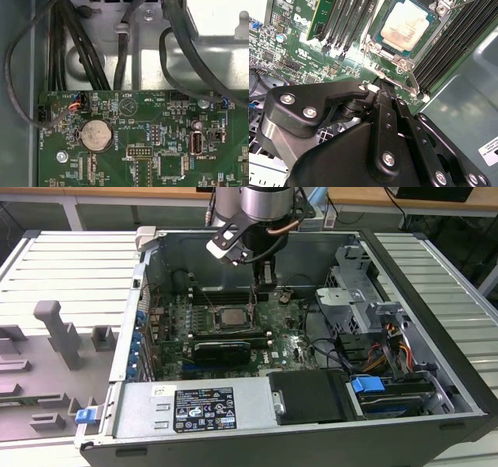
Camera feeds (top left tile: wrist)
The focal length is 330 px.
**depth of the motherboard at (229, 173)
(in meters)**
0.203 m.

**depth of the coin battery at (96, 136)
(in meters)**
0.212 m.

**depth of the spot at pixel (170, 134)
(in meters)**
0.212 m.

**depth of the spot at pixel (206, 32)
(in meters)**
0.136 m.

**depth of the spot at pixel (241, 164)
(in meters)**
0.203 m.

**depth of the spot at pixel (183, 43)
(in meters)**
0.152 m.

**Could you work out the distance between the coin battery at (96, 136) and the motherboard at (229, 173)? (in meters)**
0.090 m.

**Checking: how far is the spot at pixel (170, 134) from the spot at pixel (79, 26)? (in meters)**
0.097 m.

